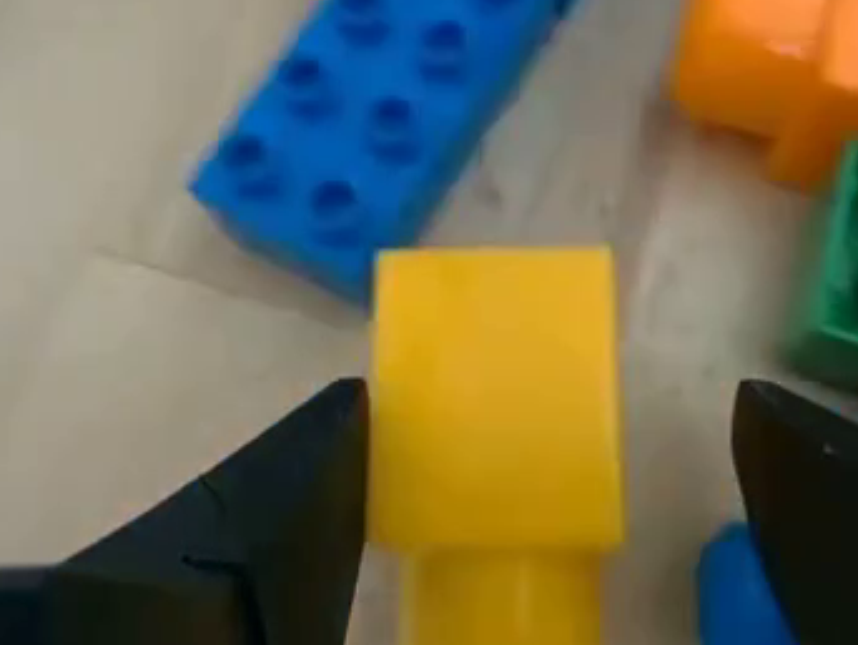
Tell me the gap between the fingertips and the yellow brick at (492, 435).
1.3 centimetres

